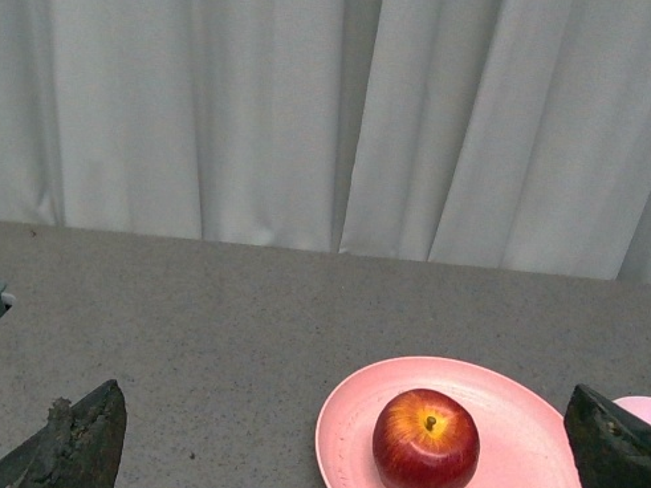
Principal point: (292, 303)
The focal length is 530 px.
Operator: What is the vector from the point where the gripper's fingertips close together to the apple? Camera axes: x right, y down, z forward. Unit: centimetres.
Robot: 8.6, 8.4, 27.5
